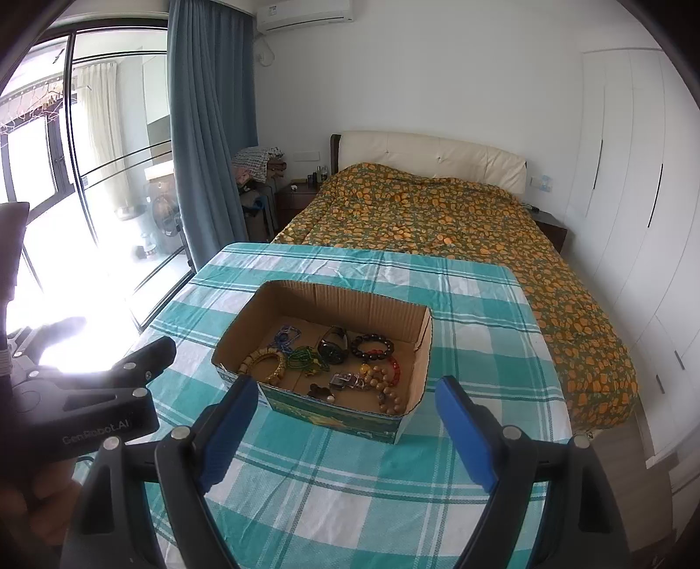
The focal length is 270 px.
> How far is the surface at <568, 290> from me, looking through this camera?
A) 19.6 inches B) 39.8 inches C) 163.7 inches D) 80.7 inches
B
> Is the surface at <220, 453> in excess of 5 inches from the lens?
A) No B) Yes
A
> i need the depth for the surface at <238, 238>
A) 52.5 inches B) 77.0 inches C) 24.4 inches D) 35.8 inches
B
> What's the depth of the surface at <182, 104> in this frame?
A) 62.7 inches B) 44.4 inches
B
> Depth order question: does the surface at <471, 365> come after the surface at <401, 94> going away from the camera?
A) No B) Yes
A
> I want to know how far the surface at <187, 179> is from the camera.
A) 98.5 inches B) 56.1 inches C) 302.9 inches D) 172.7 inches
B
